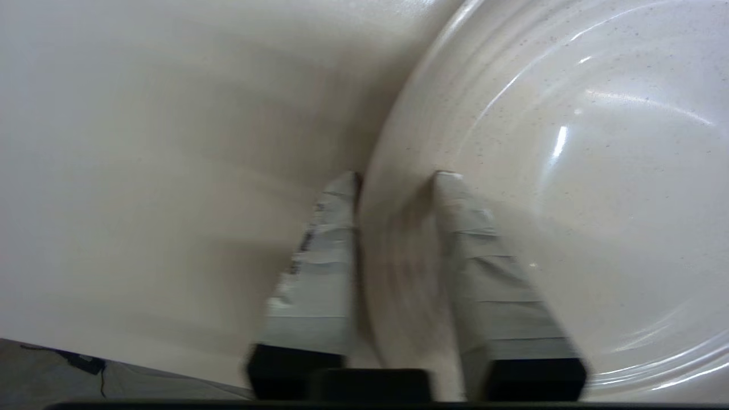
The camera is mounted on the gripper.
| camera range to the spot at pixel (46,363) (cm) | 130.9 |
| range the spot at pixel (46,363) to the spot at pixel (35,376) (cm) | 10.6 |
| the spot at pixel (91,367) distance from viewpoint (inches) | 52.0 |
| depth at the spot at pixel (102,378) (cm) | 135.2 |
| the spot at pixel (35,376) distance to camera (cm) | 134.8 |
